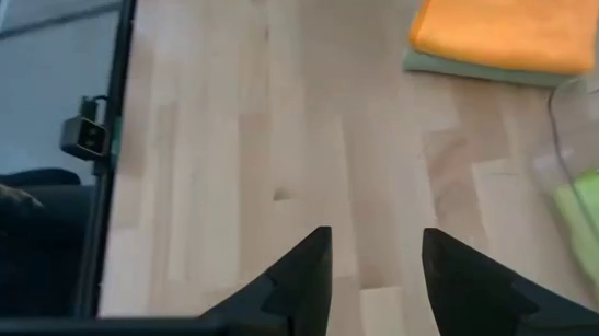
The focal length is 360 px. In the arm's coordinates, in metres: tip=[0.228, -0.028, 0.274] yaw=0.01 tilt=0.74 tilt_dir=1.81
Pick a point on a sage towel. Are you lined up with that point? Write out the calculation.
Sage towel: at (481, 67)
Spot straight below the gripper: (416, 299)
Error right in the picture ≈ 0.092 m
Error up in the picture ≈ 0.258 m
Picture right, in the arm's axes = (cos(yaw), sin(yaw)) = (cos(0.01), sin(0.01)) = (1.000, 0.010)
Picture up, in the arm's axes = (-sin(yaw), cos(yaw)) = (-0.010, 1.000)
Move = error right · picture right + error up · picture up = 0.092 · (1.000, 0.010) + 0.258 · (-0.010, 1.000) = (0.089, 0.259) m
Target = tip + move = (0.228, -0.028) + (0.089, 0.259) = (0.317, 0.231) m
Length of the move = √(0.089² + 0.259²) = 0.274 m
Lined up (within 0.02 m)? 0.274 ≥ 0.02, so no
